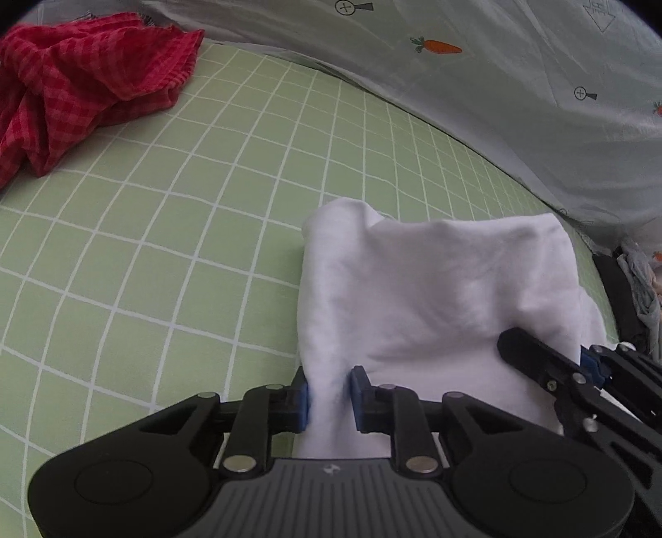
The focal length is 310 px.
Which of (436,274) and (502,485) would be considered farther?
(436,274)

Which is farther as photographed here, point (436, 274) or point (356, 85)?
point (356, 85)

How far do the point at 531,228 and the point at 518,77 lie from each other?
1.301 ft

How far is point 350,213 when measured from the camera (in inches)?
6.65

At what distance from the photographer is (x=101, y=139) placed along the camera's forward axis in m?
0.183

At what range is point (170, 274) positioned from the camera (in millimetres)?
172

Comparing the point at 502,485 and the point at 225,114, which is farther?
the point at 225,114

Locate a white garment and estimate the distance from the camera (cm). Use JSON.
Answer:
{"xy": [435, 290], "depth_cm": 14.6}

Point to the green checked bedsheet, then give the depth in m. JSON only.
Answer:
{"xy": [166, 248], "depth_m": 0.177}

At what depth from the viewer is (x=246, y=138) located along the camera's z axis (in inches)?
9.58

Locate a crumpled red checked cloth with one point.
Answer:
(83, 83)

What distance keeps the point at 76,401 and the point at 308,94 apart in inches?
14.93

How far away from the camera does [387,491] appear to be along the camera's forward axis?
0.172 ft

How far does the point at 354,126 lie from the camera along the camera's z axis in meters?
0.318

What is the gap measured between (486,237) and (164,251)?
18.6 centimetres

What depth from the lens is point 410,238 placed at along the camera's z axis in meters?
0.147

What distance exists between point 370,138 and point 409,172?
61 millimetres

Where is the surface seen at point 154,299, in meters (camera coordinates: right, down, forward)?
(-0.103, -0.002, 0.162)

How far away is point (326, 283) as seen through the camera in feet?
0.504

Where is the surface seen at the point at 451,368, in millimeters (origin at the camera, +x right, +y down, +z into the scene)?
(62, 33, 148)
